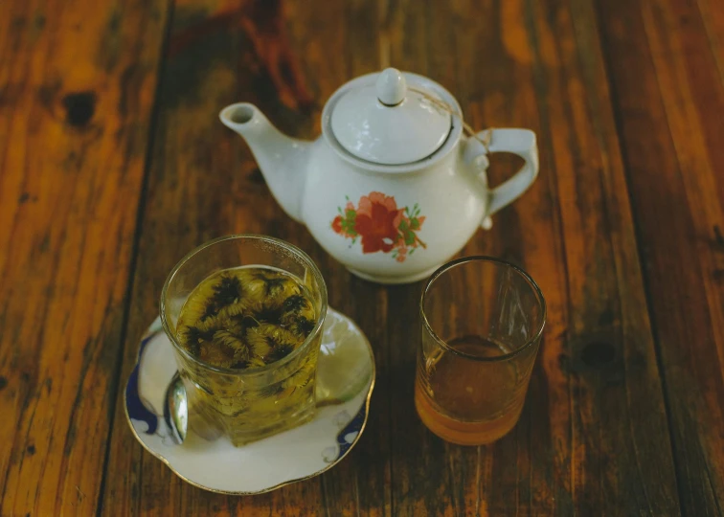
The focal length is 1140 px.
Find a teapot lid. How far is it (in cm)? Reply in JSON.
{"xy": [390, 121], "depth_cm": 63.7}
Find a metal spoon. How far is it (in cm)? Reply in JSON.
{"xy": [176, 409], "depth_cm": 65.4}
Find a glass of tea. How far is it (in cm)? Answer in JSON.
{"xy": [247, 334], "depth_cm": 60.7}
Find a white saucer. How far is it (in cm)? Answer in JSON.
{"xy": [268, 452], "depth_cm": 64.2}
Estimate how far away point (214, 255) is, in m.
0.64
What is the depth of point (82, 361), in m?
0.69
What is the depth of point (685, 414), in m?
0.67
